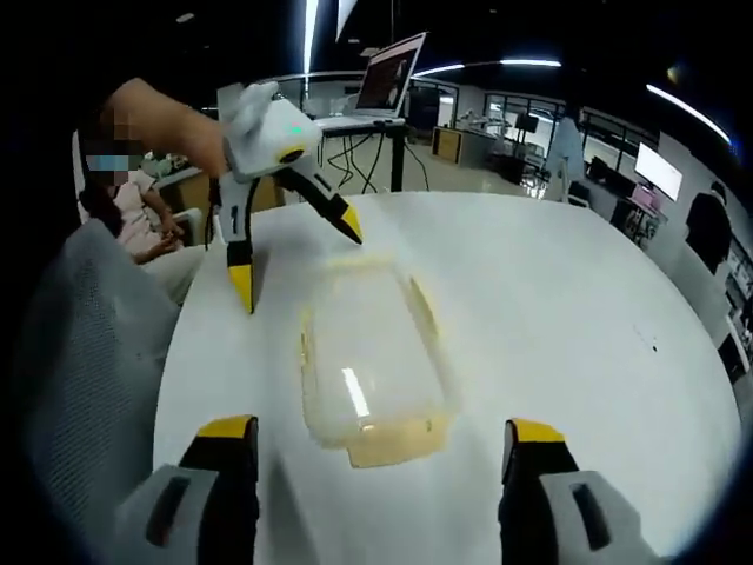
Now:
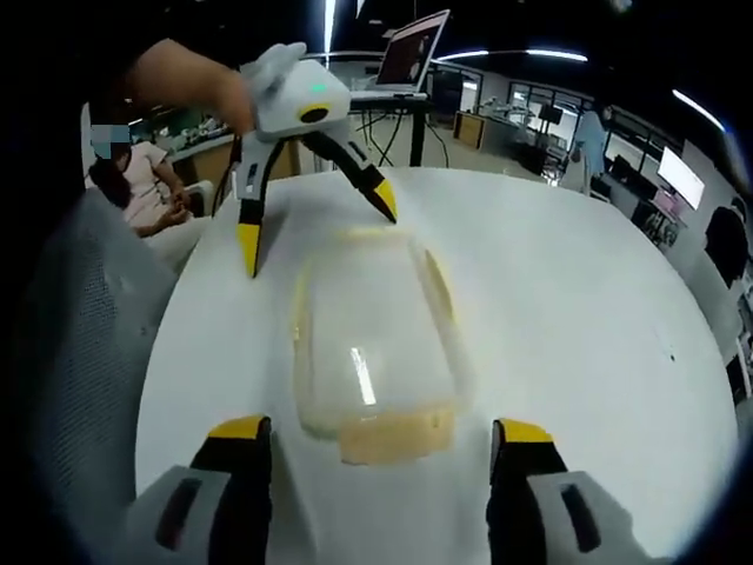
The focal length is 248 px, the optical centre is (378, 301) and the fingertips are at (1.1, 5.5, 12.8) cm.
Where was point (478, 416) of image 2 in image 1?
[468, 419]
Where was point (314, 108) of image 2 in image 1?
[292, 151]
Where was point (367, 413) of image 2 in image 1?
[368, 422]
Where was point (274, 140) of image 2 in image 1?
[251, 180]
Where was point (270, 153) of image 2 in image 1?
[248, 193]
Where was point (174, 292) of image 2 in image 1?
[177, 326]
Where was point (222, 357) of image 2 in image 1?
[231, 385]
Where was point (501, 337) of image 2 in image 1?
[484, 347]
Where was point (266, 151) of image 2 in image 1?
[244, 191]
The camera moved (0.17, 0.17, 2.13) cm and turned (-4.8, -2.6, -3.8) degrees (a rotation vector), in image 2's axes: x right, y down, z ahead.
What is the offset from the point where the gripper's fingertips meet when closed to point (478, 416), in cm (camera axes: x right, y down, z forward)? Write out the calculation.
Same point in image 1: (468, 419)
Lens distortion: too large to triangulate
Depth ≈ 13.4 cm
Right of the camera ≈ 6.2 cm
Down from the camera ≈ 7.1 cm
Offset = (right, down, depth) - fingertips = (6.2, 7.1, 13.4) - (1.1, 5.5, 12.8) = (5.1, 1.6, 0.6) cm
Between the fingers? no
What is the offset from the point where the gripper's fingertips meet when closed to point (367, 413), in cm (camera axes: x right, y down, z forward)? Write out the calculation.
Same point in image 1: (368, 422)
Lens distortion: too large to triangulate
Depth ≈ 13.5 cm
Right of the camera ≈ -0.6 cm
Down from the camera ≈ 6.6 cm
Offset = (right, down, depth) - fingertips = (-0.6, 6.6, 13.5) - (1.1, 5.5, 12.8) = (-1.7, 1.1, 0.7) cm
Between the fingers? maybe
